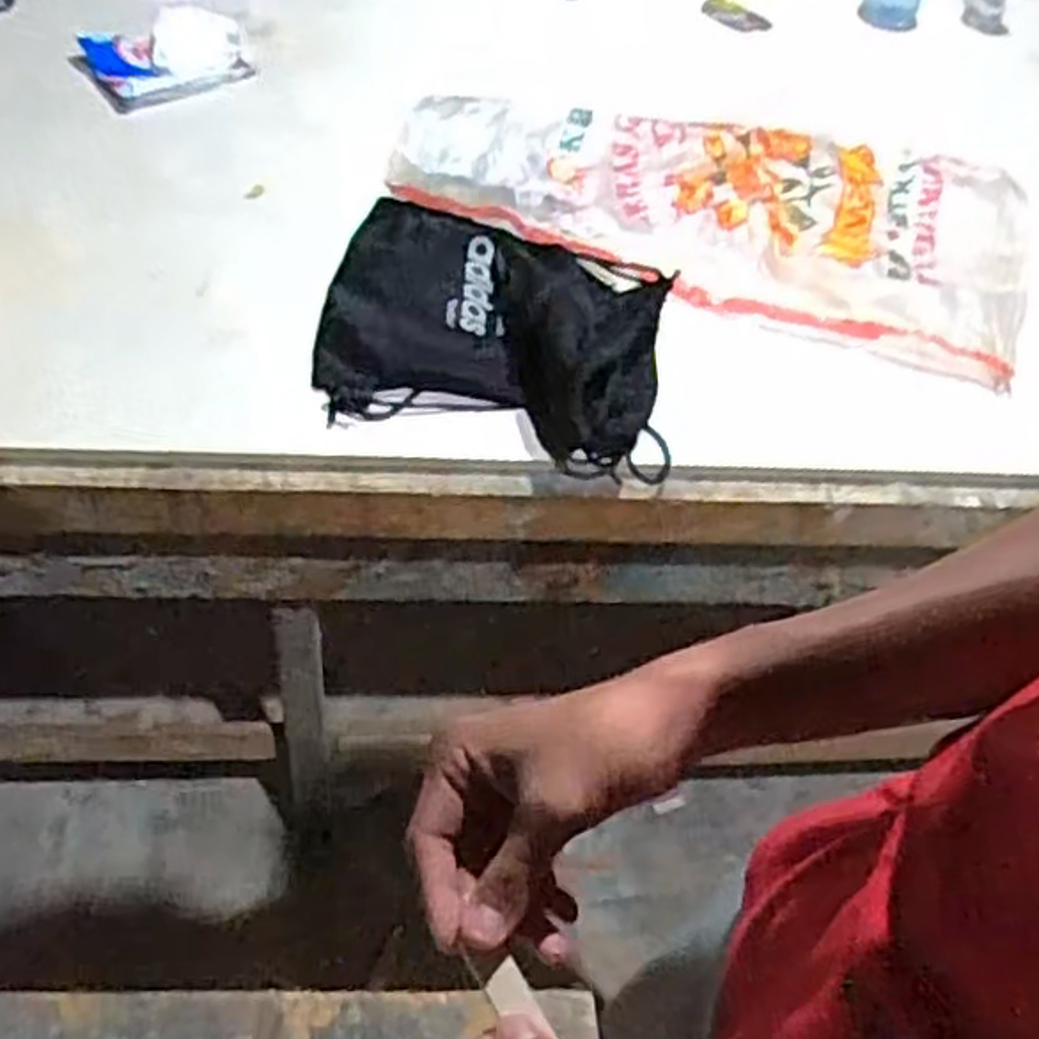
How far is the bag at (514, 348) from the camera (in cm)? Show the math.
Endpoints: (323, 303), (659, 378)
Actual span ≈ 35.2 cm
Span in the image = √((659 - 323)² + (378 - 303)²) = 344 px
Focal length ≈ 1030 px
Distance from the camera = focal length × actual span / span in the image = 1030 × 35.2 / 344 = 105.4 cm
